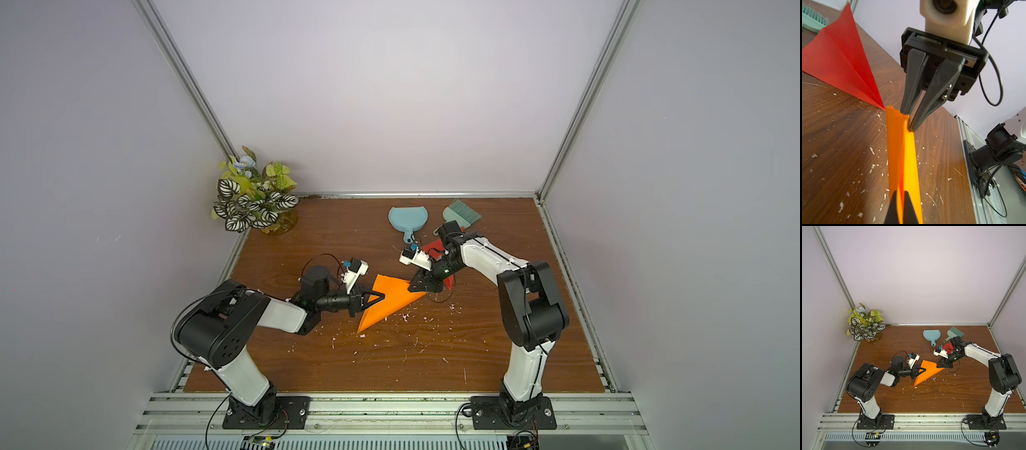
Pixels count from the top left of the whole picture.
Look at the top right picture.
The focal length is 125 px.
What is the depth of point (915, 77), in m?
0.137
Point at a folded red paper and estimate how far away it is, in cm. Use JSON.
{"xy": [840, 58], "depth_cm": 30.4}
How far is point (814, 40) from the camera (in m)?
0.287
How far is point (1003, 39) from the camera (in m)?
0.498
